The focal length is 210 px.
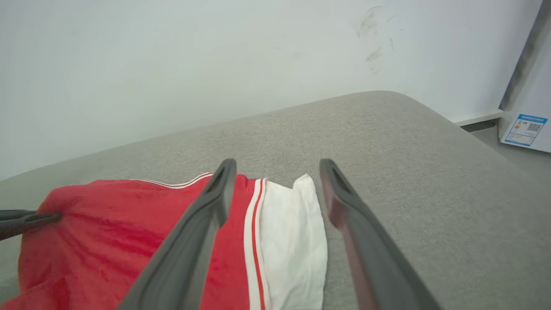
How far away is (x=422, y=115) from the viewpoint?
1.221 feet

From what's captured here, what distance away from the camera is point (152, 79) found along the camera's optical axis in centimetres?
58.2

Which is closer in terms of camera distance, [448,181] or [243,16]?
[448,181]

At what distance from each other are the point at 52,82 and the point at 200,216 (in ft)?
2.604

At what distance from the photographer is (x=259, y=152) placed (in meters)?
0.346

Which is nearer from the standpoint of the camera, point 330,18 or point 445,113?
point 330,18

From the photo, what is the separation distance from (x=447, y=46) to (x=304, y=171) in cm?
66.5

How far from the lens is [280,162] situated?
316 millimetres

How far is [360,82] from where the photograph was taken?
2.120 ft

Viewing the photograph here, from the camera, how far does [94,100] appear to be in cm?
59.9

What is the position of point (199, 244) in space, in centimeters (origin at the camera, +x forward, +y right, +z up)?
(6.8, -2.5, -3.0)

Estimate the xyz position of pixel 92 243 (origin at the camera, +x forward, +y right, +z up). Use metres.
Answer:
(0.233, -0.210, -0.105)

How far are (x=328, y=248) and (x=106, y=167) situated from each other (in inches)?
17.21

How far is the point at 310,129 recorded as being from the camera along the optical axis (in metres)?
0.376

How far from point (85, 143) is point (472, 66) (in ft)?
4.246

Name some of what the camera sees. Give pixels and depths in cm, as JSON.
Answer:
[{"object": "garment", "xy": [112, 232], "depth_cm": 23.5}]

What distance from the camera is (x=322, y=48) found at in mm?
580
